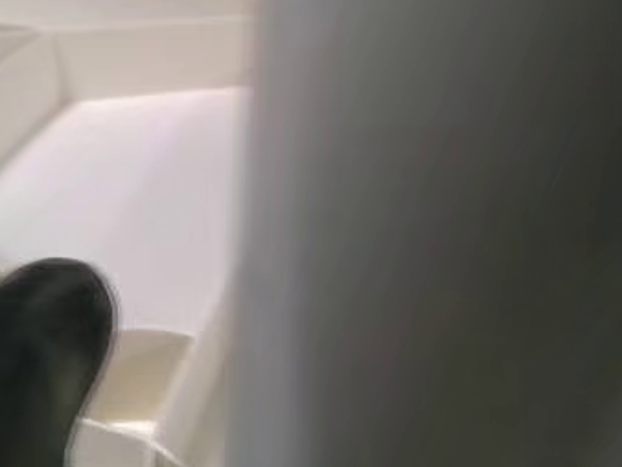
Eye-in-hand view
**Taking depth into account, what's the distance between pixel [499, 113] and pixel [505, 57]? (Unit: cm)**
0.5 cm

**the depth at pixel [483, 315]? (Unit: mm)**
73 mm

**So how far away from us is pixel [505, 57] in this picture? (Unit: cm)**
6.5 cm

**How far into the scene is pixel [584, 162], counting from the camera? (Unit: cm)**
6.5 cm

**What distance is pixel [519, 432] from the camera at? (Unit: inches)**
3.0 in

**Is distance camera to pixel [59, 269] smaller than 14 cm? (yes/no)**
yes

